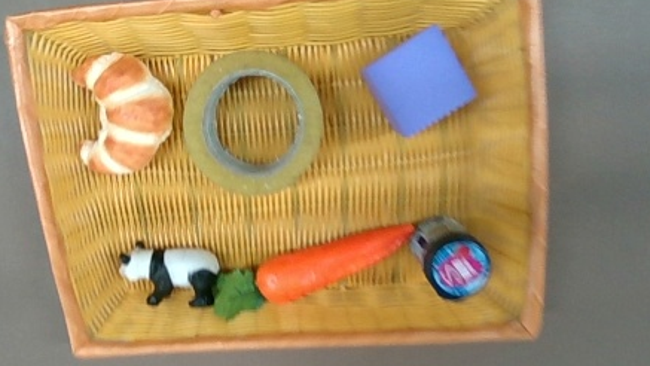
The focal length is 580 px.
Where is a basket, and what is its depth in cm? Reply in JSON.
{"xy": [475, 168], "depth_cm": 48.9}
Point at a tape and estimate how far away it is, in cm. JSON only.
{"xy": [240, 176], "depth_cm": 46.3}
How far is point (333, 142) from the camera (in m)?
0.50
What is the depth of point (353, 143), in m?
0.50
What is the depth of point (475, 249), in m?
0.43
